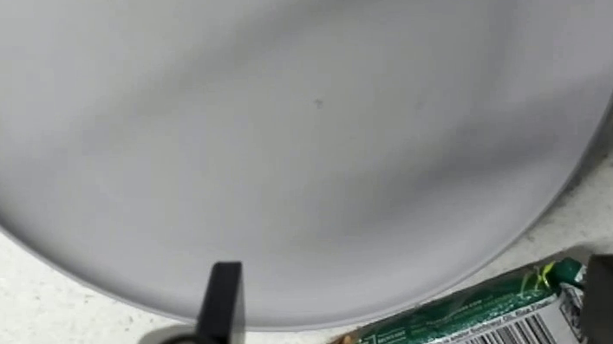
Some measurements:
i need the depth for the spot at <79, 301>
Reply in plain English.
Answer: Along the camera's viewing axis, the spot at <79, 301> is 31 centimeters out.
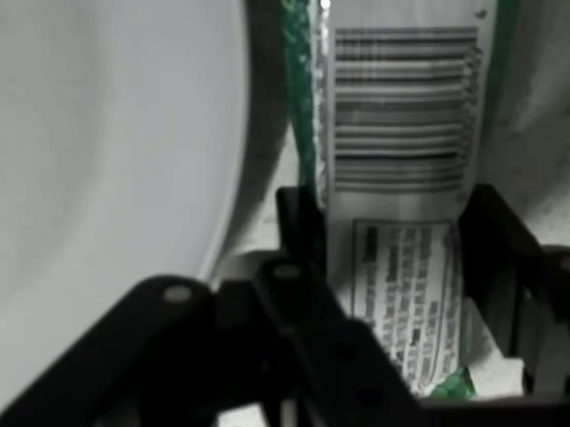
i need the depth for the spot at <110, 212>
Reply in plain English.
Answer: Along the camera's viewing axis, the spot at <110, 212> is 17 centimeters out.
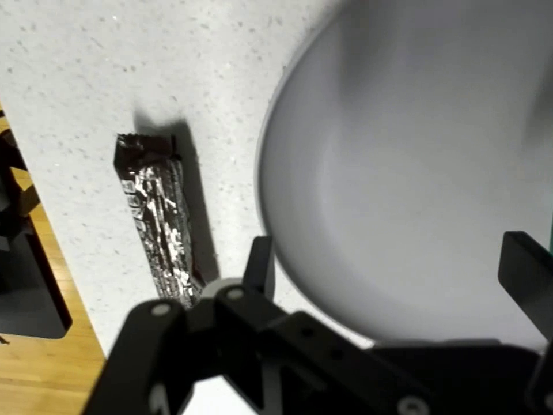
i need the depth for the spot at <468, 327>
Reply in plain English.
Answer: Along the camera's viewing axis, the spot at <468, 327> is 29 centimeters out.
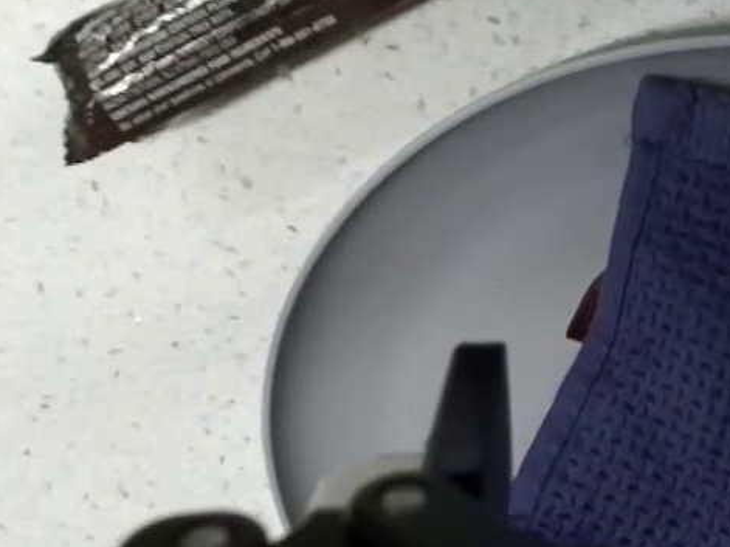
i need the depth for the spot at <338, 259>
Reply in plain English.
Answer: Along the camera's viewing axis, the spot at <338, 259> is 30 centimeters out.
